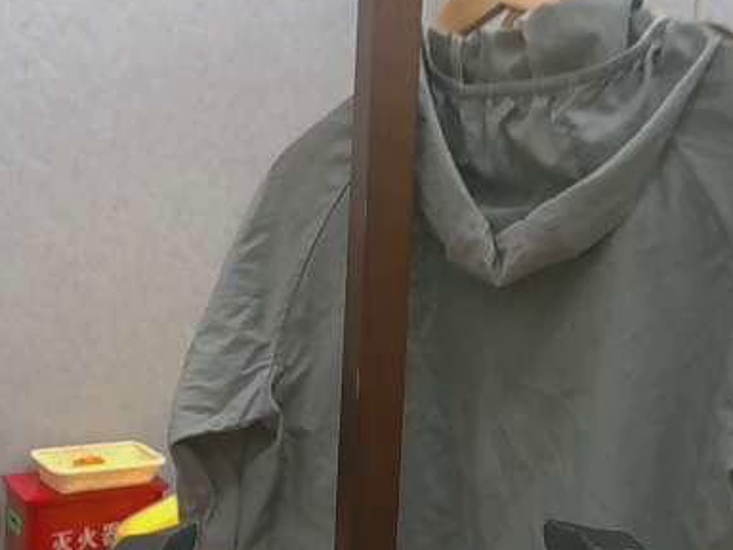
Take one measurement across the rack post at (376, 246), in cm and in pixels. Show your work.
Physical size ≈ 4.3 cm
Opposite edges: (349, 245), (408, 248)
Apparent size = √((408 − 349)² + (248 − 245)²) = 59 px
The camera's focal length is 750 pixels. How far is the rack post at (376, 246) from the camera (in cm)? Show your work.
Depth = focal length × physical size / apparent size = 750 × 4.3 / 59 = 54.7 cm
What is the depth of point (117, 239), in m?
1.931
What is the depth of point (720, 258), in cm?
44.6
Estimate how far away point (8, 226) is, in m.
1.764
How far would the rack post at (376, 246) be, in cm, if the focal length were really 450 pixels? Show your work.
Depth = focal length × physical size / apparent size = 450 × 4.3 / 59 = 32.8 cm
